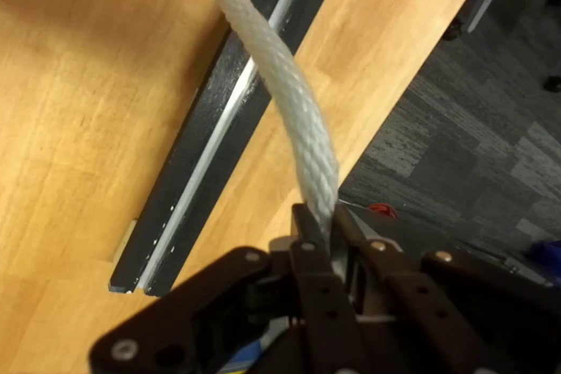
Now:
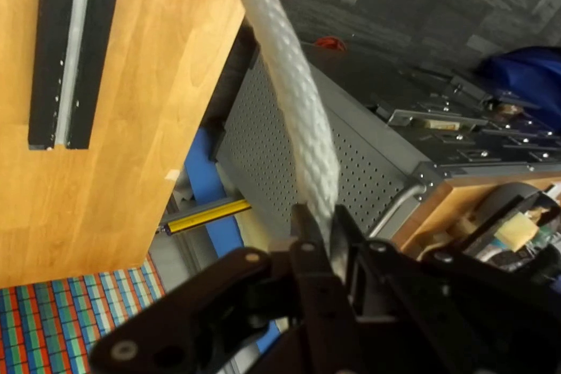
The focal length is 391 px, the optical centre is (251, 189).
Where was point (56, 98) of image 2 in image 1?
[154, 242]
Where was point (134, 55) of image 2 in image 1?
[232, 207]
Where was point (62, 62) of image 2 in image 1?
[172, 208]
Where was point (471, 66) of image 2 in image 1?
[522, 249]
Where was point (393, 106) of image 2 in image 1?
hidden
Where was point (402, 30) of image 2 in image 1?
[452, 205]
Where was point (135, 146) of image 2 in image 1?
hidden
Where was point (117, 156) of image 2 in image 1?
hidden
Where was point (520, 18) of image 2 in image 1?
out of view
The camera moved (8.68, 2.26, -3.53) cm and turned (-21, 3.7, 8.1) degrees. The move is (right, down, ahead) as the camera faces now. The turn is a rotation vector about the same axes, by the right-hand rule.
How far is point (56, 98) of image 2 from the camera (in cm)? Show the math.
Match in image 1: (154, 242)
Lens distortion: small
Corrected for the turn = (154, 242) rotated by (21, -3.7, -8.1) degrees = (124, 112)
Disparity in x = 124 − 56 = 68 px
Pixels from centre = 124 − 251 = -127 px
Depth = (focal length × move right − pixels from centre × move ahead) / disparity = (391 × 8.68 − (-127) × (-3.53)) / 68 = (3393.88 − 448.31) / 68 = 2945.57 / 68 = 43.3 cm
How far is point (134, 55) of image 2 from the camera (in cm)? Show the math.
Match in image 1: (232, 207)
Lens distortion: small
Corrected for the turn = (232, 207) rotated by (21, -3.7, -8.1) degrees = (197, 64)
Disparity in x = 197 − 134 = 63 px
Pixels from centre = 197 − 251 = -54 px
Depth = (focal length × move right − pixels from centre × move ahead) / disparity = (391 × 8.68 − (-54) × (-3.53)) / 63 = (3393.88 − 190.62) / 63 = 3203.26 / 63 = 50.8 cm
